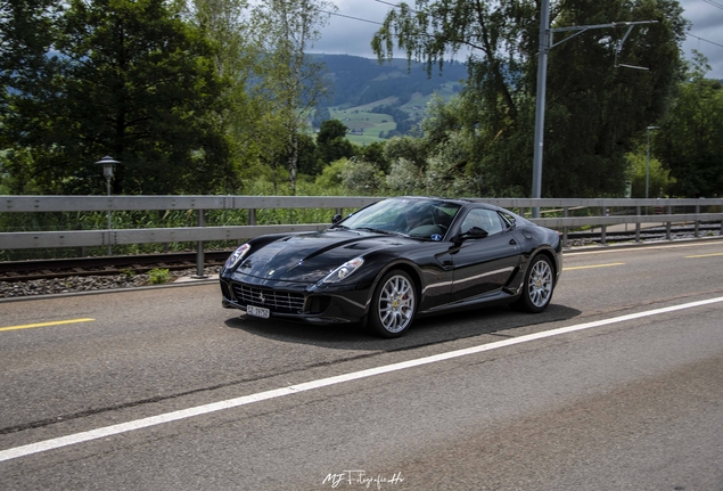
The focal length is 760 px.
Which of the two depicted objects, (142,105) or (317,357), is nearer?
(317,357)

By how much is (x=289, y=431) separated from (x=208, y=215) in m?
12.3

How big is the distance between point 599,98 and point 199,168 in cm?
1871

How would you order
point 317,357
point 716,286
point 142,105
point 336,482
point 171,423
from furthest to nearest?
point 142,105, point 716,286, point 317,357, point 171,423, point 336,482

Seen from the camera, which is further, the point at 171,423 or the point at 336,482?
the point at 171,423

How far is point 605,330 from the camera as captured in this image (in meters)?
8.23

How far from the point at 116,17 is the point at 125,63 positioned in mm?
1715

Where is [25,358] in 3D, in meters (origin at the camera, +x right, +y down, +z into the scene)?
(-2.73, 0.91, 6.17)

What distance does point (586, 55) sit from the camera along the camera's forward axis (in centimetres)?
3619

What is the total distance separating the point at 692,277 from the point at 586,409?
8.89 meters

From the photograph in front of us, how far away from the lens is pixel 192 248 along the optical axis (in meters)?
16.3

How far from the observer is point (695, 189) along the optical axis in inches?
3097

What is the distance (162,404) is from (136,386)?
0.50 meters

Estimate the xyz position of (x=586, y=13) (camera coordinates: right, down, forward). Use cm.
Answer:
(1062, -1094, 3581)

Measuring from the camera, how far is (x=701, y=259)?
1679cm

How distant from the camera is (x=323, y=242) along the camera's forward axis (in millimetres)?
7668

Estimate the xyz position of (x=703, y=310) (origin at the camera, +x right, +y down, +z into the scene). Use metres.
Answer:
(4.41, 0.84, 9.81)

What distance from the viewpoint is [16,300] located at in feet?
30.1

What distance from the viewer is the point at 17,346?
6.59 m

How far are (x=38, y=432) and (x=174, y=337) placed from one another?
8.91ft

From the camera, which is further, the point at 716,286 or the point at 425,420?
the point at 716,286

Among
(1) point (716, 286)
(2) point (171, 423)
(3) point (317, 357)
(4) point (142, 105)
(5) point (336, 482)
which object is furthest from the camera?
(4) point (142, 105)

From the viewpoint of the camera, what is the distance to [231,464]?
13.3 feet
